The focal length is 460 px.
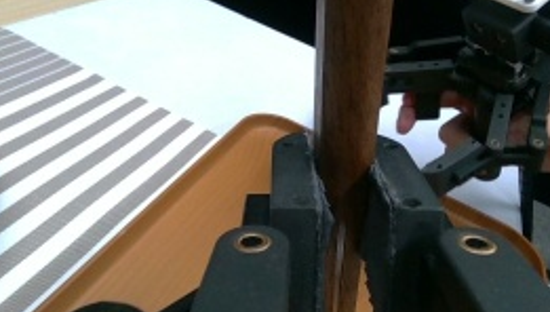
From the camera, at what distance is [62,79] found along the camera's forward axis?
1.267 ft

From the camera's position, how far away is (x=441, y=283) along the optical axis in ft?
0.222

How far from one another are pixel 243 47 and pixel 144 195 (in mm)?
270

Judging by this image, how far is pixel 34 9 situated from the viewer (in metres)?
0.496

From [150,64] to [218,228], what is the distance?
0.214 metres

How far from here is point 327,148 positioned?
9.0 centimetres

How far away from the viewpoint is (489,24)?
269 mm

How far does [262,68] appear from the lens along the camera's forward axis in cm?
50.0

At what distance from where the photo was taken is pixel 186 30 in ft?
1.711

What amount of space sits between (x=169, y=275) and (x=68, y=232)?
2.56 inches

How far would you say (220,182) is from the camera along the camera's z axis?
33.5 centimetres

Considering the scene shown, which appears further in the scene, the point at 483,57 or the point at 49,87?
the point at 49,87

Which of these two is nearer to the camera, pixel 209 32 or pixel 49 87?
pixel 49 87

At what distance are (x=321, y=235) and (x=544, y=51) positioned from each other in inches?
9.88

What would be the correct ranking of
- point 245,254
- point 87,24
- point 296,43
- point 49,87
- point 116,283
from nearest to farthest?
point 245,254 < point 116,283 < point 49,87 < point 87,24 < point 296,43

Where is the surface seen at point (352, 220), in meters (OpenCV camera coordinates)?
(0.016, 0.013, 0.096)

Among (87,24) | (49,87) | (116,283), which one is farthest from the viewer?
(87,24)

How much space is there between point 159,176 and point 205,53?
0.670ft

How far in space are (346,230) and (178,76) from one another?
14.53 inches

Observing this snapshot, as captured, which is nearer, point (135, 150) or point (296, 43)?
point (135, 150)

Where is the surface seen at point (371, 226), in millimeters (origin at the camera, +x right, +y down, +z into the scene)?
(19, 14, 89)

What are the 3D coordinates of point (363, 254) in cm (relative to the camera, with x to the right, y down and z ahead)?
(1.9, 2.1, 9.8)

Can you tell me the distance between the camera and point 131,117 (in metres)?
0.371
